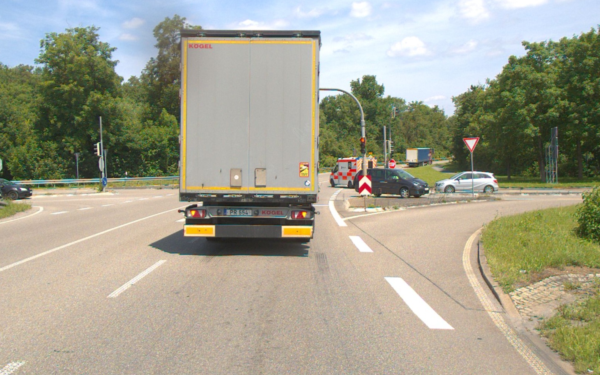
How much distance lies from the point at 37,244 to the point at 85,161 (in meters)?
49.2

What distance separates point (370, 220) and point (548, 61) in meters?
43.8

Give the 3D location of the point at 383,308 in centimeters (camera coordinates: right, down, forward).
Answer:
(95, 132, 724)

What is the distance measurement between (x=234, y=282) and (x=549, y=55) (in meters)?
54.3

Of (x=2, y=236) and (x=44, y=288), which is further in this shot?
(x=2, y=236)

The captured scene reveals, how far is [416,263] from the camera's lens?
10836mm

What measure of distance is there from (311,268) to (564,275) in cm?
375

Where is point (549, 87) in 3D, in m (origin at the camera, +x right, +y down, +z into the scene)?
(21.82, -8.32, 55.60)

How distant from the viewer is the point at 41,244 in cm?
1325

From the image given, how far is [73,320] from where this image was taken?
257 inches

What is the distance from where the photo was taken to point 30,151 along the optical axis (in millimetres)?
58397

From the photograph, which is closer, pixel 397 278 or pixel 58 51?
pixel 397 278

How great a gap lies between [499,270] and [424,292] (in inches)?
68.1

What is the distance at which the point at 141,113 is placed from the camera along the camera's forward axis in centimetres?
7219

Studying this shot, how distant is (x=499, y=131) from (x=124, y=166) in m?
36.5

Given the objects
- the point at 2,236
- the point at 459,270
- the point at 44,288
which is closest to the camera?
the point at 44,288

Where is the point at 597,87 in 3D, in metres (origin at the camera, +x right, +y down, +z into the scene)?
(24.53, -7.87, 52.51)

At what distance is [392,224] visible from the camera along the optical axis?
1889 cm

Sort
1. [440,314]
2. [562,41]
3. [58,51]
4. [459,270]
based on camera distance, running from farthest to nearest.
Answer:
[562,41] > [58,51] > [459,270] > [440,314]

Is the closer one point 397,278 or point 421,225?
point 397,278

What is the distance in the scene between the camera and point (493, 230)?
44.6 feet

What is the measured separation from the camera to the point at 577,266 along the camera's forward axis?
9.30 meters

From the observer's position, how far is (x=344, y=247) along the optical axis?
1279 centimetres
